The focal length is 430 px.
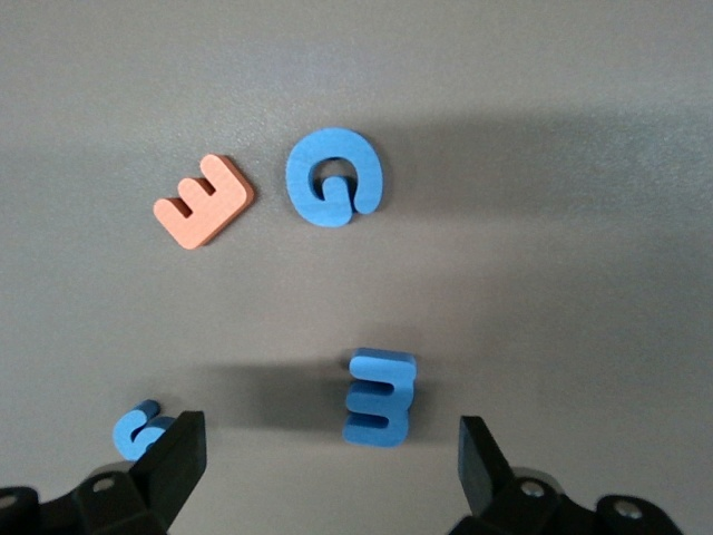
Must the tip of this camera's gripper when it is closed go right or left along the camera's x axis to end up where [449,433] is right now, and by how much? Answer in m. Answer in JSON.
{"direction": "right", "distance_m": 0.045}

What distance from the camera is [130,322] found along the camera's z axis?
0.17m

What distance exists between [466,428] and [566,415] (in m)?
0.05

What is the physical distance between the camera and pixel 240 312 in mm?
162

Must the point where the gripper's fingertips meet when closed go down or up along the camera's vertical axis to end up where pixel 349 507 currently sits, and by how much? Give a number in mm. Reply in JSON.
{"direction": "down", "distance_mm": 35}

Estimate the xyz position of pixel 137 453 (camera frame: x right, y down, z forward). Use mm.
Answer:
(-88, 71, 169)

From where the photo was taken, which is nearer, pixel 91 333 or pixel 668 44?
pixel 668 44

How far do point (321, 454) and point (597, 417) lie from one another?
0.350 feet

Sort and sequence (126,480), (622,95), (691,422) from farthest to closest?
1. (691,422)
2. (622,95)
3. (126,480)

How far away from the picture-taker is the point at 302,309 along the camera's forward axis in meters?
0.16

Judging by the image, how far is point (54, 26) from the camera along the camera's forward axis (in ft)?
0.47

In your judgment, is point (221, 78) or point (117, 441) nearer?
point (221, 78)

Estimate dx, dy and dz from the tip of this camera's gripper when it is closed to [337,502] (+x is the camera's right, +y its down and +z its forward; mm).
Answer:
(1, 33, 14)

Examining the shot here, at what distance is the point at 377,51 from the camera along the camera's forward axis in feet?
0.45

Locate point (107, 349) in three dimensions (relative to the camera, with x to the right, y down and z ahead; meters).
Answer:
(-0.100, 0.031, 0.170)

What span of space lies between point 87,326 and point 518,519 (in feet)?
0.54

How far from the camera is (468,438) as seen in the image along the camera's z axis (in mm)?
136

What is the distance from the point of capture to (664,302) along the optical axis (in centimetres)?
14.7

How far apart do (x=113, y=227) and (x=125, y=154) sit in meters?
0.03

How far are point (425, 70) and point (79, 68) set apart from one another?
0.12 m

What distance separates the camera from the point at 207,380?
6.67 inches

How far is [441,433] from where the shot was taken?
16.6 centimetres

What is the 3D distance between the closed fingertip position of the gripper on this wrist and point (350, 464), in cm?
1.9

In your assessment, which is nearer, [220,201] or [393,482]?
[220,201]

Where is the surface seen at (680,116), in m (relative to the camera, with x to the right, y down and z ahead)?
(0.100, -0.048, 0.133)

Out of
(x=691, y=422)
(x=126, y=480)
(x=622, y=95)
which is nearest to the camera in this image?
(x=126, y=480)

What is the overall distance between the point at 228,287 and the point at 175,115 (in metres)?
0.06
